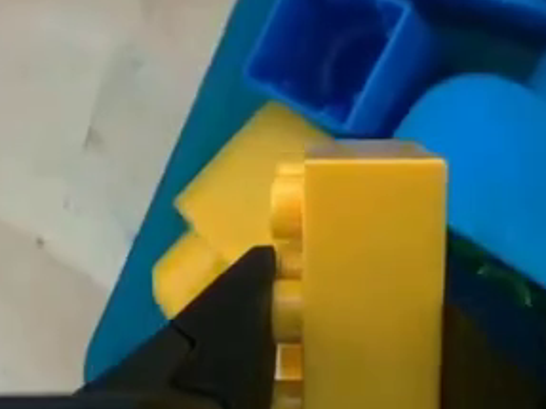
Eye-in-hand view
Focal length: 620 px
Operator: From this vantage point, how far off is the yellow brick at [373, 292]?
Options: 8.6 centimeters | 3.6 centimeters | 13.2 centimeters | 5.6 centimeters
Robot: 8.6 centimeters
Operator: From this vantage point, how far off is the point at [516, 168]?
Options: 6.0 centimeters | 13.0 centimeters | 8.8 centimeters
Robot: 13.0 centimeters
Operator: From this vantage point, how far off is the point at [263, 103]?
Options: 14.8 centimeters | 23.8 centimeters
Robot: 14.8 centimeters
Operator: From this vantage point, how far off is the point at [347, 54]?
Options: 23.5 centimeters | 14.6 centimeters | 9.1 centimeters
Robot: 14.6 centimeters
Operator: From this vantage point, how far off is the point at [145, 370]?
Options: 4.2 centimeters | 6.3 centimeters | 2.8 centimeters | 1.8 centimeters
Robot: 6.3 centimeters
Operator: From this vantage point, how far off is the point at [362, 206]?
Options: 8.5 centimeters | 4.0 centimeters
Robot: 8.5 centimeters
